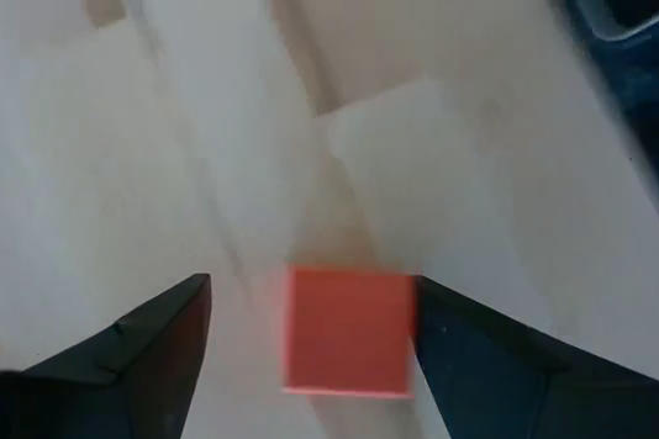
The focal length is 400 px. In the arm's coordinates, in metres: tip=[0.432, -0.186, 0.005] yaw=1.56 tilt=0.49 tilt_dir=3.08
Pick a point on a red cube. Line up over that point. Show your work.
Red cube: at (351, 332)
Going straight down, the gripper lands at: (316, 295)
Offset right in the image ~ 0.006 m
Offset up in the image ~ -0.008 m
Image right, in the arm's axes = (cos(yaw), sin(yaw)) = (cos(1.56), sin(1.56)) = (0.011, 1.000)
Image up, in the arm's axes = (-sin(yaw), cos(yaw)) = (-1.000, 0.011)
Move = offset right * image right + offset up * image up = 0.006 * (0.011, 1.000) + (-0.008) * (-1.000, 0.011) = (0.008, 0.006) m
Target = tip + move = (0.432, -0.186) + (0.008, 0.006) = (0.440, -0.180) m
Length of the move = sqrt(0.008**2 + 0.006**2) = 0.010 m
Lined up before the move (within 0.02 m)? 0.010 < 0.02, so yes
